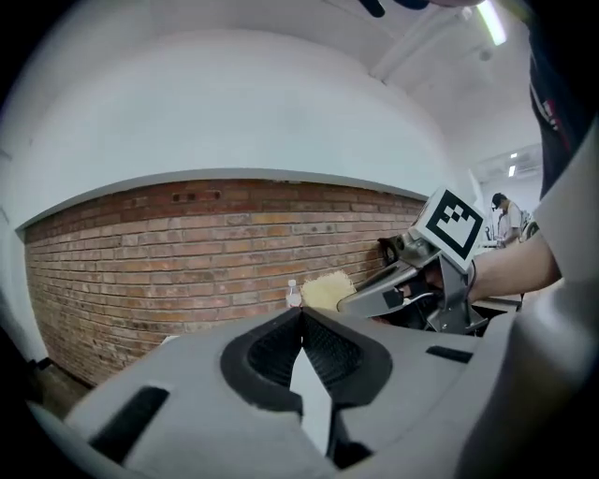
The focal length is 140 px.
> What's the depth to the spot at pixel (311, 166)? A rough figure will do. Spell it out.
fifty-five centimetres
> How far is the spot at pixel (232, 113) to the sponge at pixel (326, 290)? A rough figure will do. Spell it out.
seventy-three centimetres
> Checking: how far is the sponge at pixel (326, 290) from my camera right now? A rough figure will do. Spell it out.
seventeen centimetres
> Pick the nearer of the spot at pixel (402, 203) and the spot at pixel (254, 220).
the spot at pixel (254, 220)
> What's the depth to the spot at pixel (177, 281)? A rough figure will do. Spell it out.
forty-eight centimetres
